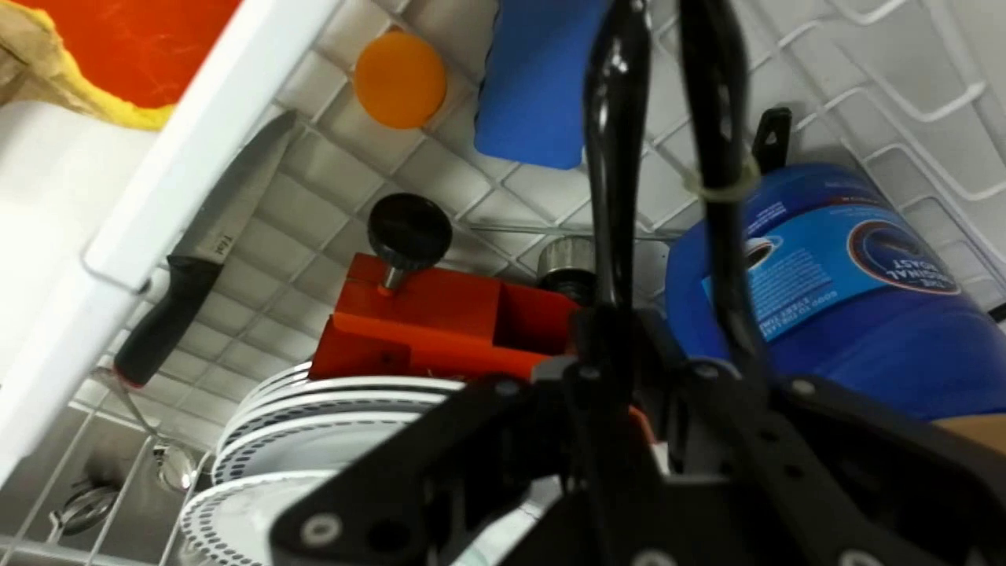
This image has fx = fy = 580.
| the orange cap width, estimated | 0.04 m. |
| nearer the camera, the dish rack or the orange cap | The dish rack. |
| 3D distance between the red block located at (440, 314) and the blue coffee tub located at (824, 314) | 0.17 m. |
